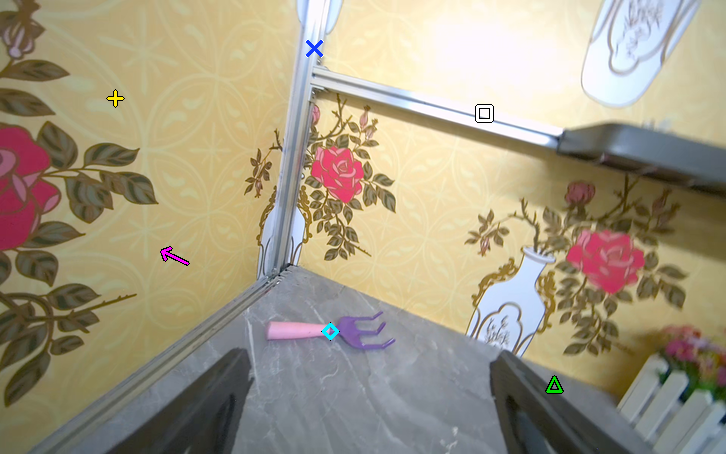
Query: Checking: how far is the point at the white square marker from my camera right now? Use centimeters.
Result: 45.5
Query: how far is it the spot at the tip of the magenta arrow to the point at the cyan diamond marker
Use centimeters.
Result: 27.6
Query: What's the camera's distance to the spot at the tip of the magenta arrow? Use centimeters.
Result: 33.9
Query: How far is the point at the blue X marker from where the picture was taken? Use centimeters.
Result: 50.2
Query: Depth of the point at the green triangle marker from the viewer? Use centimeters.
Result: 47.7
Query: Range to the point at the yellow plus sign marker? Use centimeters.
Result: 24.6
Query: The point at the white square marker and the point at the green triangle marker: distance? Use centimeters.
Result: 49.3
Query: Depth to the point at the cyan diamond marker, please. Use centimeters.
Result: 44.1
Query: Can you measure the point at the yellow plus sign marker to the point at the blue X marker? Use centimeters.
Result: 36.0
